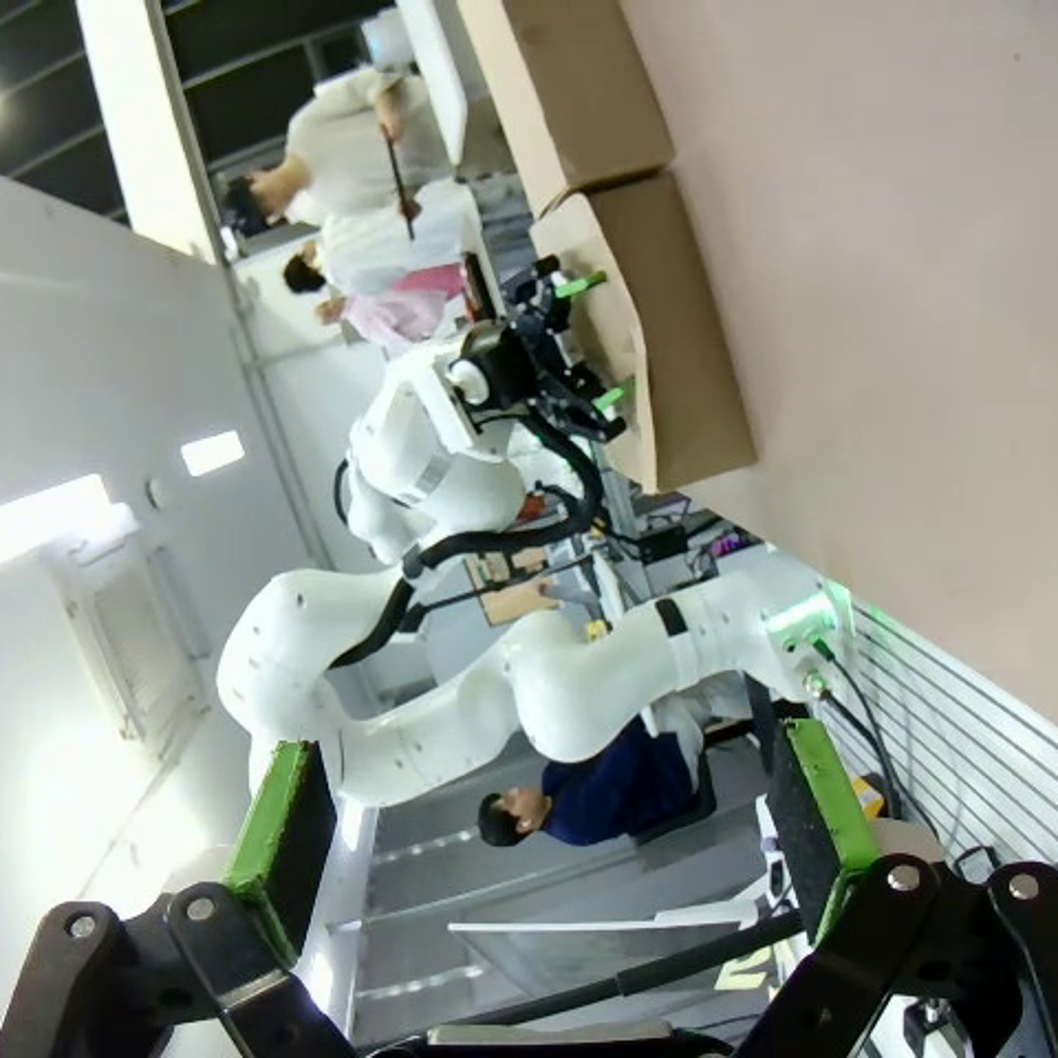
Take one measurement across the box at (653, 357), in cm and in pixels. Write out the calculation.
Real span ≈ 23.4 cm
Edge pixels: (598, 192), (694, 480)
Span in pixels = sqrt((694 - 598)^2 + (480 - 192)^2) = 304 px
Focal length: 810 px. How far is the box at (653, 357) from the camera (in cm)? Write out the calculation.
Depth = focal length * real span / span in pixels = 810 * 23.4 / 304 = 62.3 cm
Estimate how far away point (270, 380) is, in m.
6.024
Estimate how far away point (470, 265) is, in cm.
229.1
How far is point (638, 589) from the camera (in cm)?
252.7
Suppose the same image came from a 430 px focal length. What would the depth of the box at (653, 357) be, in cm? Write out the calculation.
Depth = focal length * real span / span in pixels = 430 * 23.4 / 304 = 33.1 cm
